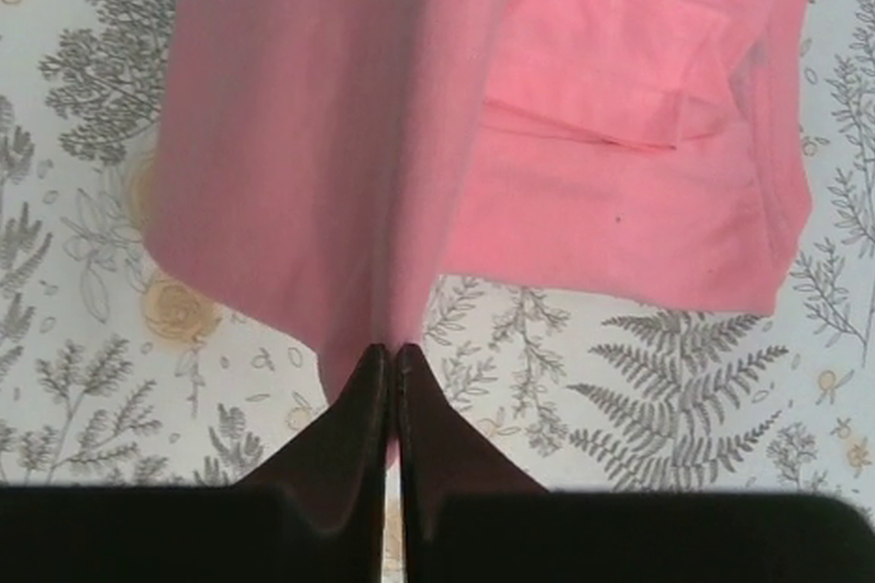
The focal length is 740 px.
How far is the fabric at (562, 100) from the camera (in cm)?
29.6
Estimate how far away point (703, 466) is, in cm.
32.6
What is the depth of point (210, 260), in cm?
26.3
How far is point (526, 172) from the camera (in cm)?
28.2
